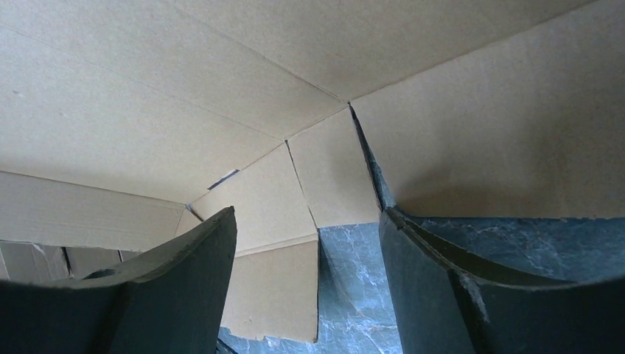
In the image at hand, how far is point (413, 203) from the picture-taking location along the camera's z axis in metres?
0.14

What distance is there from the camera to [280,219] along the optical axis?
0.738ft

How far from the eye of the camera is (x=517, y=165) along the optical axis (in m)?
0.11

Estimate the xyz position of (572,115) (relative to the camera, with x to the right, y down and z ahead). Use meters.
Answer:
(0.077, -0.019, 0.093)

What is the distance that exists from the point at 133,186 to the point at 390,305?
240mm

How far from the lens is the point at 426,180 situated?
0.437ft

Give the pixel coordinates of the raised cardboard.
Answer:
(222, 96)

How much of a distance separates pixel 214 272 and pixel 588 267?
0.12 m

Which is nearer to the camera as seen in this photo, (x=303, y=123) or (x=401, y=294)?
(x=401, y=294)

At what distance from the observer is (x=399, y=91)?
0.13 metres

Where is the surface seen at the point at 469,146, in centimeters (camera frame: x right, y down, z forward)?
(5.9, -1.2, 11.9)

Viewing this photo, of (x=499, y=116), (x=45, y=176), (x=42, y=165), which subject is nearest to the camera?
(x=499, y=116)

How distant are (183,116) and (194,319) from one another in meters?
0.11

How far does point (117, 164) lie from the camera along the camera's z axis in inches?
9.24

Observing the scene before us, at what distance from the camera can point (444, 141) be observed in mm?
125

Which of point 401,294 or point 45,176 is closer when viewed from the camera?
point 401,294

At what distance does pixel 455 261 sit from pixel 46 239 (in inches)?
12.58

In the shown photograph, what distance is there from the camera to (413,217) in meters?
0.14
